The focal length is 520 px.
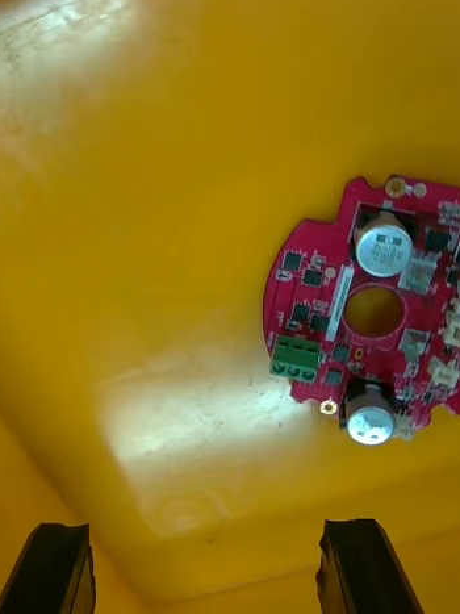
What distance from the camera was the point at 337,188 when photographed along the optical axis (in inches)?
6.43

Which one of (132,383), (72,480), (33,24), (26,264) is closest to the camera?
(33,24)

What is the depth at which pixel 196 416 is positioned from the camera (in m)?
0.206

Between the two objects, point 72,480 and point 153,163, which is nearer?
point 153,163

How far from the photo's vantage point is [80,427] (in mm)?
210

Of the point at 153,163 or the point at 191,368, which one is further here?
the point at 191,368

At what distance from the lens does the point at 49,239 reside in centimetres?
17.2

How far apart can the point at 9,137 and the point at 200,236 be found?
6.7 cm

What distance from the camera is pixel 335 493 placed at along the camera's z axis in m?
0.225

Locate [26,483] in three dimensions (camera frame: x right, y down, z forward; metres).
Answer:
(-0.085, 0.074, 0.213)

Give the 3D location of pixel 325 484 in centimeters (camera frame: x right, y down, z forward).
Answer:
(4.1, 7.6, 22.3)

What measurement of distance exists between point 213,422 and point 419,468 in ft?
0.292

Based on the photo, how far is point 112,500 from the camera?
0.752ft

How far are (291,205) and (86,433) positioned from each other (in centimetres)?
12.4

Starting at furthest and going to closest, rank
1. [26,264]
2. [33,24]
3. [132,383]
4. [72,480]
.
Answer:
[72,480] > [132,383] > [26,264] > [33,24]

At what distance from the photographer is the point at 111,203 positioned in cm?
16.6

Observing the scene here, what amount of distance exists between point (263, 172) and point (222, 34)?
41 mm

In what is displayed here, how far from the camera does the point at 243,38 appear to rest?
5.65 inches

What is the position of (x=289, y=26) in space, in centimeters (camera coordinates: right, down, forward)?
(1.7, -7.8, 14.2)

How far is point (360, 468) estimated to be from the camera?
0.219 m

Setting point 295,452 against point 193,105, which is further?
point 295,452

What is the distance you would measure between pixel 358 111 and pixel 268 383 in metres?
0.101

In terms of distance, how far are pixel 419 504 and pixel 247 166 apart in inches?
6.51
